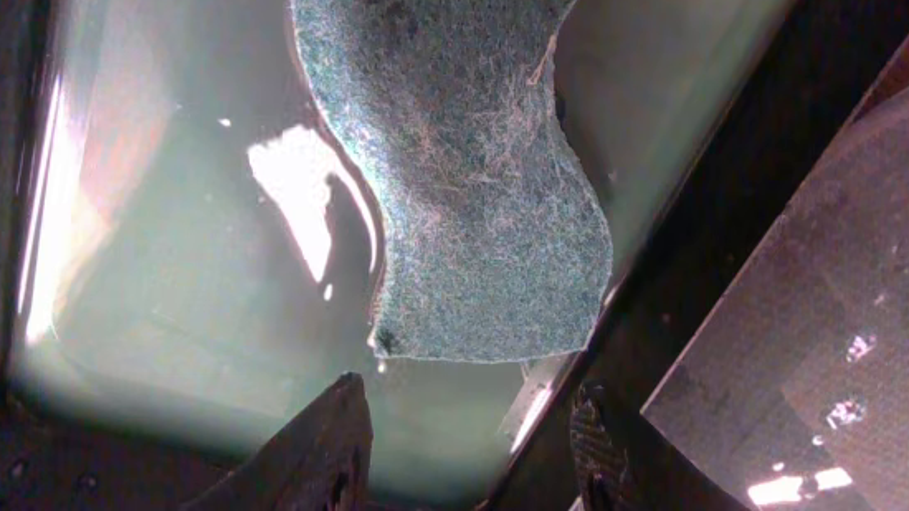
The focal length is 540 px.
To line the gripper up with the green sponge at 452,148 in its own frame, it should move 0.004 metres to the left and 0.029 metres up.
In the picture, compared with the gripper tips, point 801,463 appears lower.
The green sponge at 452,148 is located 0.060 metres from the end effector's fingertips.
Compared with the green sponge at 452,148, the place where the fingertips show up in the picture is lower.
